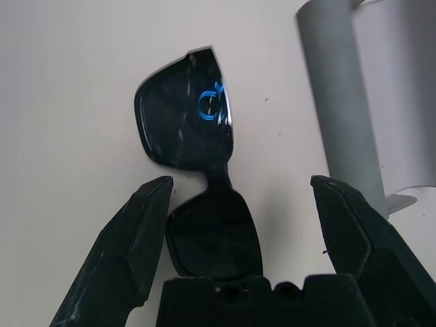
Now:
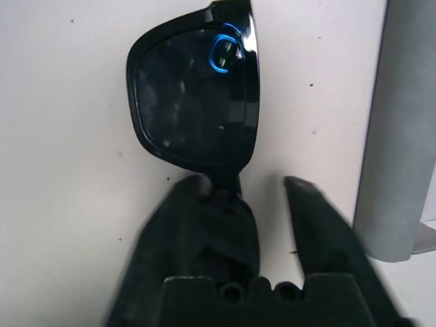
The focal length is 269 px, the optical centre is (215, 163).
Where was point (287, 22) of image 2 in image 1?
[235, 59]
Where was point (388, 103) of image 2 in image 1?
[325, 99]
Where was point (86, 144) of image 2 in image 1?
[105, 172]
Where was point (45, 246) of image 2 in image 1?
hidden
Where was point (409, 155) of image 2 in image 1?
[353, 131]
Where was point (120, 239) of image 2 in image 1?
hidden
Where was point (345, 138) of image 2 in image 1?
[305, 133]
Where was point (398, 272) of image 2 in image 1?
hidden
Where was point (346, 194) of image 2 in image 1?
hidden
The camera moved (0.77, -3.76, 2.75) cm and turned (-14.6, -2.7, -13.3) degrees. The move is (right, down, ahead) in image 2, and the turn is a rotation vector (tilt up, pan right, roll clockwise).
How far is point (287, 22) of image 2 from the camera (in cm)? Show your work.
Same point in image 1: (235, 59)
Lens distortion: small
Corrected for the turn = (235, 59) rotated by (14.6, 2.7, 13.3) degrees = (287, -20)
Parallax in y = -20 - 22 = -42 px
Pixels from centre = -20 - 163 = -183 px
Depth = (focal length · move down - pixels from centre · move ahead) / parallax = (269 · (-3.76) - (-183) · 2.75) / (-42) = (-1011.44 - (-503.25)) / (-42) = -508.19 / (-42) = 12.1 cm
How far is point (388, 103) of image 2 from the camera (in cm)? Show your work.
Same point in image 1: (325, 99)
Lens distortion: small
Corrected for the turn = (325, 99) rotated by (14.6, 2.7, 13.3) degrees = (372, 51)
Parallax in y = 51 - 103 = -52 px
Pixels from centre = 51 - 163 = -112 px
Depth = (focal length · move down - pixels from centre · move ahead) / parallax = (269 · (-3.76) - (-112) · 2.75) / (-52) = (-1011.44 - (-308)) / (-52) = -703.44 / (-52) = 13.5 cm
